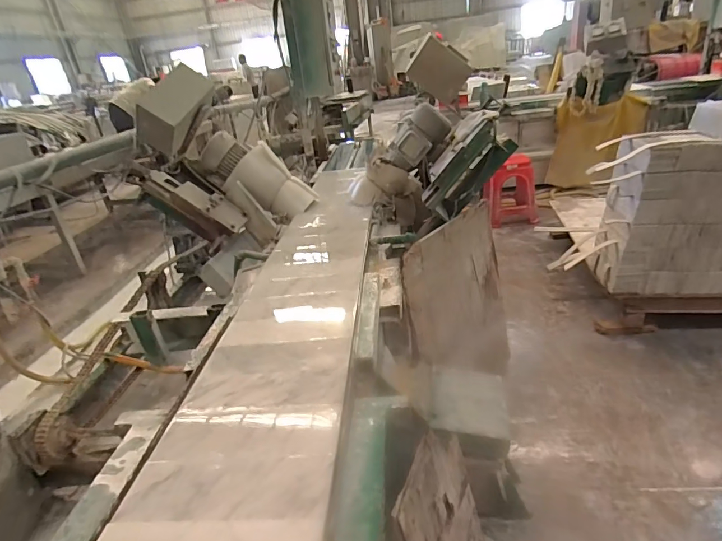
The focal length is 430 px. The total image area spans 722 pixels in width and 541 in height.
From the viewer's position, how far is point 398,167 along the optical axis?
1554mm

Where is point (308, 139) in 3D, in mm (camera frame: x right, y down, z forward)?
(-266, -675, 2209)

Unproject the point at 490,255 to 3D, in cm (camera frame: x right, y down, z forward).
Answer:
(49.2, -5.9, 159.5)

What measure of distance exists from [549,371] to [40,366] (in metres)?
2.317

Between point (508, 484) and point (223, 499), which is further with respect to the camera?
point (508, 484)

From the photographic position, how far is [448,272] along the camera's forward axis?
1420mm

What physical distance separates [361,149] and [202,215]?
131.7 cm

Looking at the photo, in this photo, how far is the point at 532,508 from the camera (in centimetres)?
130.6

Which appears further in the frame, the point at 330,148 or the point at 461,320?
the point at 330,148

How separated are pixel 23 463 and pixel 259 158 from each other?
1.239m

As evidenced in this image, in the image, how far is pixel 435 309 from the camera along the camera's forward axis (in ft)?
4.611

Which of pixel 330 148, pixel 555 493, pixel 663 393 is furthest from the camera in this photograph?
pixel 330 148

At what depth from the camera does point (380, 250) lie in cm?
140.4

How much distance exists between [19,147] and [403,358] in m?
2.276

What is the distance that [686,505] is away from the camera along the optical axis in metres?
1.198

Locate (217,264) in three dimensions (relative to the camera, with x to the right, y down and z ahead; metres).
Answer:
(-0.494, -0.021, 1.506)

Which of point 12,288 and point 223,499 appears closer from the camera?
point 223,499

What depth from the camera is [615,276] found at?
1.716m

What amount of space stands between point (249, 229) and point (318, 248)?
0.415 metres

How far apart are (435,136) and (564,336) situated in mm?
1094

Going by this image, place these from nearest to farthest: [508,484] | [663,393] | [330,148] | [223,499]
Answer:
[223,499]
[508,484]
[663,393]
[330,148]

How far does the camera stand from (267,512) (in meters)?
0.590

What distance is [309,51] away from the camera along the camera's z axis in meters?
1.986
